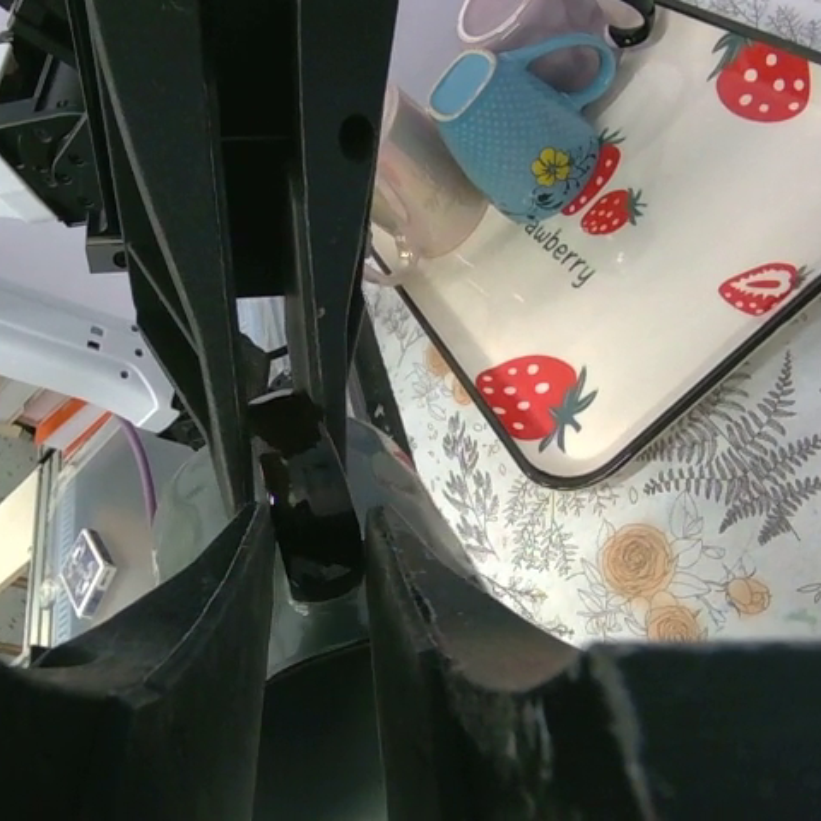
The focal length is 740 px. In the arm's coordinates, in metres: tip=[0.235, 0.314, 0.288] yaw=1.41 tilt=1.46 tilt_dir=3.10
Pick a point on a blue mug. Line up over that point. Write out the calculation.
Blue mug: pixel (520, 137)
Spot straight below the gripper: (800, 691)
Offset right in the image ≈ -0.039 m
Offset up in the image ≈ 0.330 m
Image right, in the arm's axes = (cos(yaw), sin(yaw)) = (cos(1.41), sin(1.41)) = (0.160, 0.987)
Image up, in the arm's axes = (-sin(yaw), cos(yaw)) = (-0.987, 0.160)
Move = offset right × image right + offset up × image up = -0.039 × (0.160, 0.987) + 0.330 × (-0.987, 0.160) = (-0.332, 0.014) m
Target = tip + move = (0.235, 0.314) + (-0.332, 0.014) = (-0.097, 0.328) m
Length of the move = √((-0.332)² + 0.014²) = 0.332 m
Lined up already (within 0.02 m)? 0.332 ≥ 0.02, so no
